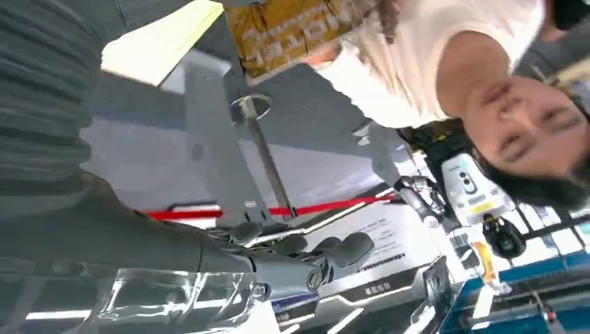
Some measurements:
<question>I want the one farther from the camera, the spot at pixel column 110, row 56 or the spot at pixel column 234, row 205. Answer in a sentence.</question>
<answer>Depth comparison of the spot at pixel column 110, row 56 and the spot at pixel column 234, row 205: the farther is the spot at pixel column 234, row 205.</answer>
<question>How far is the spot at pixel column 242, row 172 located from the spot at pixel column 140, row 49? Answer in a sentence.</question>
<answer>A straight line from the spot at pixel column 242, row 172 to the spot at pixel column 140, row 49 would be 0.888m long.</answer>
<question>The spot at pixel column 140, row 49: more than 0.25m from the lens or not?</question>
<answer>yes</answer>
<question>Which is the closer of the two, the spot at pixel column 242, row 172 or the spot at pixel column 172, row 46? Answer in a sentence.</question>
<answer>In this photo, of the spot at pixel column 242, row 172 and the spot at pixel column 172, row 46, the one closer to the camera is the spot at pixel column 172, row 46.</answer>
